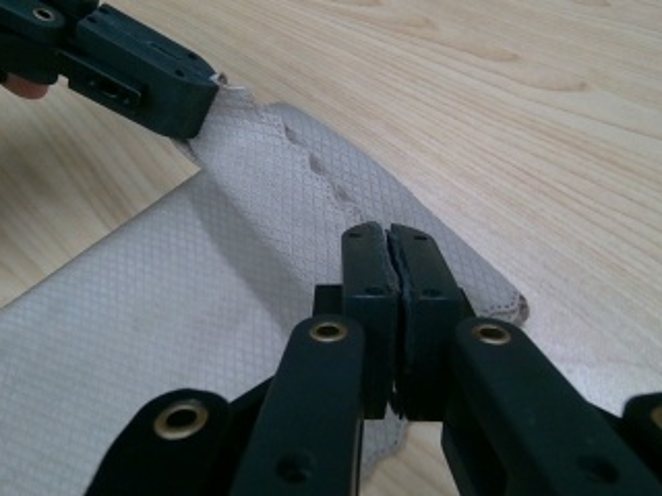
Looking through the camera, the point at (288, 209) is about 13.3 cm away.
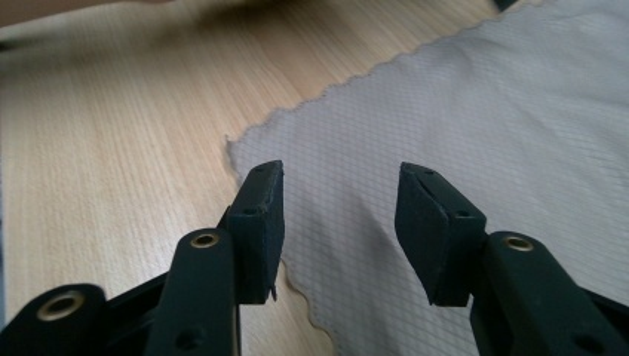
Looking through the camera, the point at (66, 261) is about 11.5 cm away.
